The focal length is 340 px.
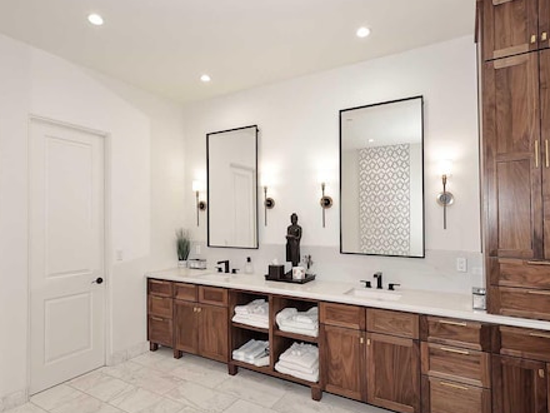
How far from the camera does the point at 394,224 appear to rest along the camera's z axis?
3136 mm

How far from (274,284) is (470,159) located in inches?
81.2

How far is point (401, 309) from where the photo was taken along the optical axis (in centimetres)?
247

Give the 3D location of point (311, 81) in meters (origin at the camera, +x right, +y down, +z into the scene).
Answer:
(0.40, -1.33, 3.65)

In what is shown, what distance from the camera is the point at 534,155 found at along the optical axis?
7.06 feet

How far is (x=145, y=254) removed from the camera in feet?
13.1

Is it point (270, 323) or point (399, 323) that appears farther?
point (270, 323)

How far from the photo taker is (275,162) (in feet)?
12.7

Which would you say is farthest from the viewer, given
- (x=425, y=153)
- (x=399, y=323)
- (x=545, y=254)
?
(x=425, y=153)

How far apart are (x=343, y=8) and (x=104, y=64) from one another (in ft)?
7.84

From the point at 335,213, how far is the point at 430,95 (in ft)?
4.52

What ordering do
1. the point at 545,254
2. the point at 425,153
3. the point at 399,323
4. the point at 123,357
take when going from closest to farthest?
the point at 545,254 → the point at 399,323 → the point at 425,153 → the point at 123,357

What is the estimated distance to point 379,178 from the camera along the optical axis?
3.22 meters

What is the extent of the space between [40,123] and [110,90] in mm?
828

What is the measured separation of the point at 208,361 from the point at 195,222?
173 cm

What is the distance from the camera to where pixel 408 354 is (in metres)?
2.44

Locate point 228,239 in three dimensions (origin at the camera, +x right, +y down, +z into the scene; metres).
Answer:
(-0.58, 0.42, 4.12)

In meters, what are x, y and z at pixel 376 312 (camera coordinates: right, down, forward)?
(0.79, 0.82, 2.57)

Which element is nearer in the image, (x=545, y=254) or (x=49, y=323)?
(x=545, y=254)

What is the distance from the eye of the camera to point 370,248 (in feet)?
10.6

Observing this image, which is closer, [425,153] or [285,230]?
[425,153]

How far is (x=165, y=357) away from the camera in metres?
3.76

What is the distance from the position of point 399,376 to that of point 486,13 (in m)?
2.64
